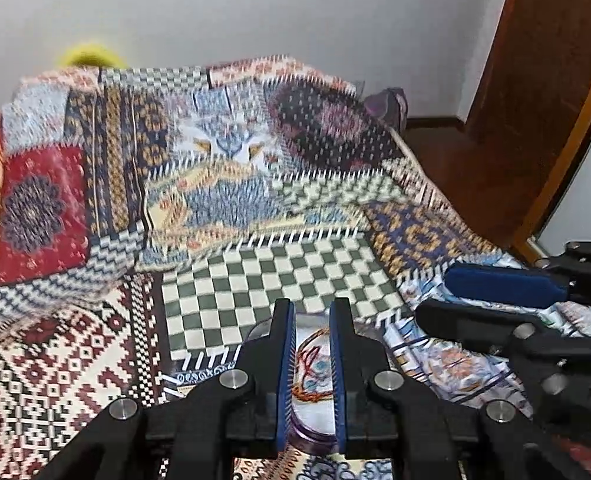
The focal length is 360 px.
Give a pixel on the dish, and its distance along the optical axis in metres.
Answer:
(309, 434), 0.192 metres

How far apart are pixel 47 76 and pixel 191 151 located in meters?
0.361

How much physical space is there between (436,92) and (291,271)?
197.0 centimetres

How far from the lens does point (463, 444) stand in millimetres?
62

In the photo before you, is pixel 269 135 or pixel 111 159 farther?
pixel 269 135

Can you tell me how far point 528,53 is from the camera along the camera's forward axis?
4.726 ft

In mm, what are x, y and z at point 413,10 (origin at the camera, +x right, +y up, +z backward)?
(564, 1108, -1433)

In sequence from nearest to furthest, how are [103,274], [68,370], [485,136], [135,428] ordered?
[135,428] → [68,370] → [103,274] → [485,136]

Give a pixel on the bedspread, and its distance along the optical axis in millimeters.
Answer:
[257,275], 312 millimeters

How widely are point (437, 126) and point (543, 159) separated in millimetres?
721

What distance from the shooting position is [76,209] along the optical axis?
0.448 metres

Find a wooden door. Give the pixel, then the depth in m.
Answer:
(568, 16), 1.131 m

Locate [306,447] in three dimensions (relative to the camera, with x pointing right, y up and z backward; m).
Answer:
(0.005, -0.133, -0.205)

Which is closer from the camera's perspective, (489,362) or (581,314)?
(489,362)

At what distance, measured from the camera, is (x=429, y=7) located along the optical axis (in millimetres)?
1438

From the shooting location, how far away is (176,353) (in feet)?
0.817

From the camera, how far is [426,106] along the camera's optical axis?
6.332 ft

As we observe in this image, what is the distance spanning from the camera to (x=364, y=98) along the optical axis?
1.707 m

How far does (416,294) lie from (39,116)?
587 mm

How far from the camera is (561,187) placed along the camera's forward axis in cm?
100.1
